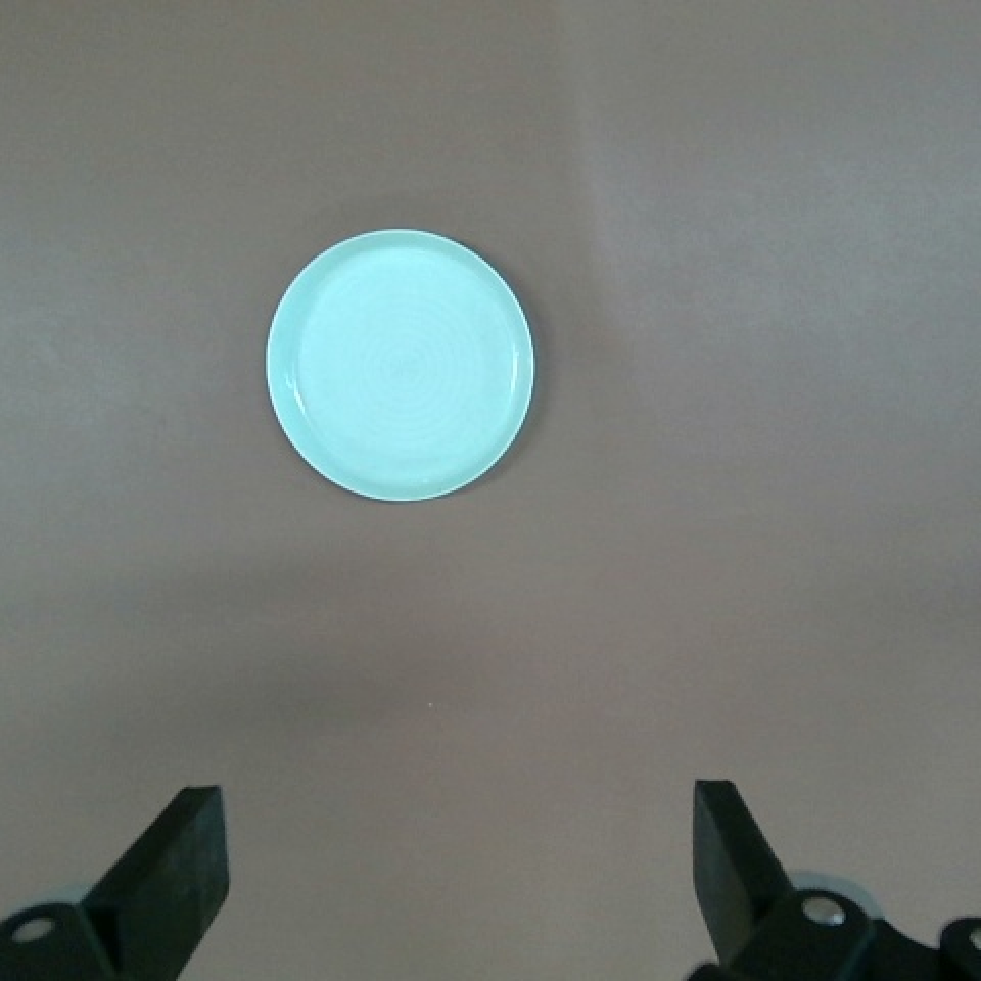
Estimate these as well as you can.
Q1. How far above or below the gripper's pointing line is the plate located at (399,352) in the wrist camera image?
[a] 13.0 cm up [b] 13.0 cm down
A1. [a]

Q2. How far left or right should I steer the arm to line up with the plate?
[a] 7.0 cm to the right [b] 7.0 cm to the left
A2. [b]

Q3. How much further along its pointing direction must the tool tip go to reach the level of the plate?
[a] 40.3 cm [b] 403.4 cm [c] 187.2 cm [d] 86.9 cm
A3. [a]

